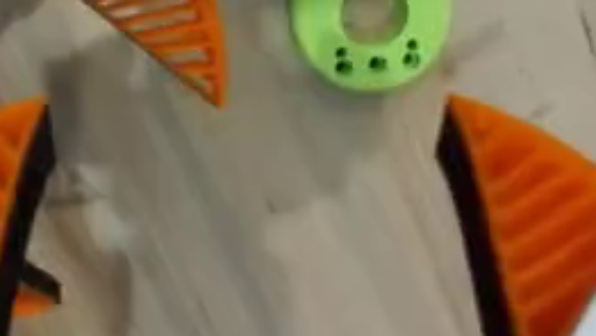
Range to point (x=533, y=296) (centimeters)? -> 13.4
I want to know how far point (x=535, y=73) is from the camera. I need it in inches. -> 19.3
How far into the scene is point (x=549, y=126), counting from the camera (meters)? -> 0.501
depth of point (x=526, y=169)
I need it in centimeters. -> 15.8
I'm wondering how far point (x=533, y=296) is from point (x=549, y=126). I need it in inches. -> 15.2
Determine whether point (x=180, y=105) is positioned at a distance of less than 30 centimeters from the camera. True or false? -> false
